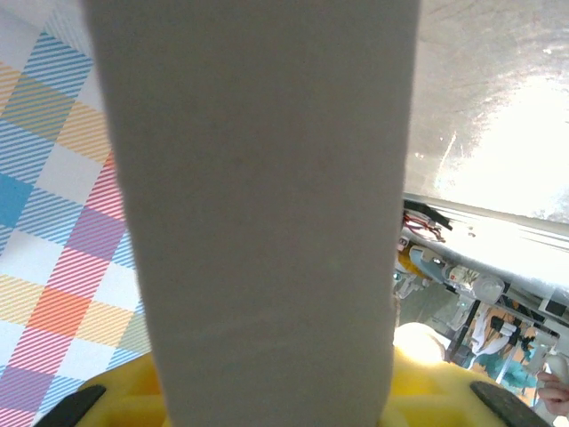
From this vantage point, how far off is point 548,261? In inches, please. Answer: About 15.6 inches.
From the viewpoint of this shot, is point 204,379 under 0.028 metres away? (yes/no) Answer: No.
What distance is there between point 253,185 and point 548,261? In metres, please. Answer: approx 0.468 metres
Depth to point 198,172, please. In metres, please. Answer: 0.050 metres.
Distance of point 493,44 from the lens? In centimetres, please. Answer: I'd say 11.8 centimetres.
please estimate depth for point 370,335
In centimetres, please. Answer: Maybe 6.0 centimetres.
